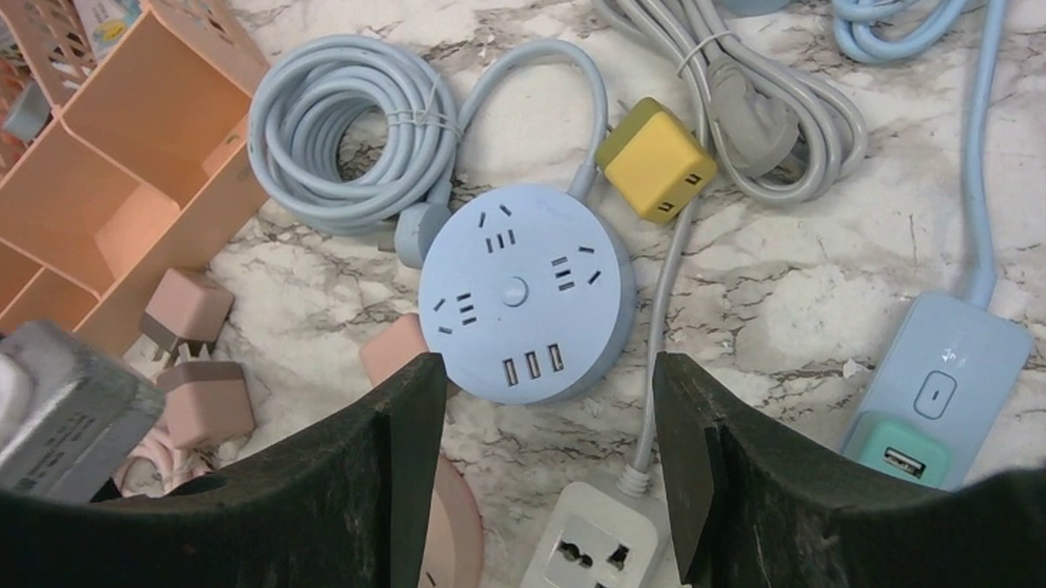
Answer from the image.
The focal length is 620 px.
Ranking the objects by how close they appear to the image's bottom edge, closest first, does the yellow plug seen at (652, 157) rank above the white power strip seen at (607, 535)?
no
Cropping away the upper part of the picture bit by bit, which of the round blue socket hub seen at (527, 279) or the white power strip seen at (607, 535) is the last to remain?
the white power strip
